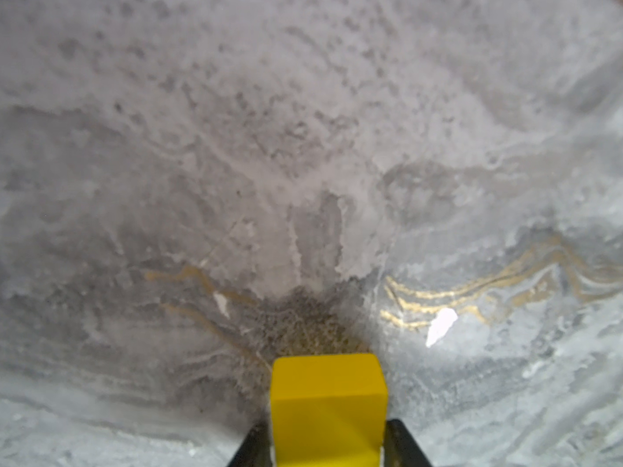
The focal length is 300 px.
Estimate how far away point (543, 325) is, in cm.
9.0
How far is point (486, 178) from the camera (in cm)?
7.1
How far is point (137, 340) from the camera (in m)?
0.079
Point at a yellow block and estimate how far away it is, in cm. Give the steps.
Location: (327, 390)
Edge pixels: (274, 438), (382, 438)
Span in pixels = 382 - 274 = 108 px
Real span ~ 2.8 cm
Distance from the camera = focal length * real span / span in pixels = 300 * 2.8 / 108 = 7.8 cm
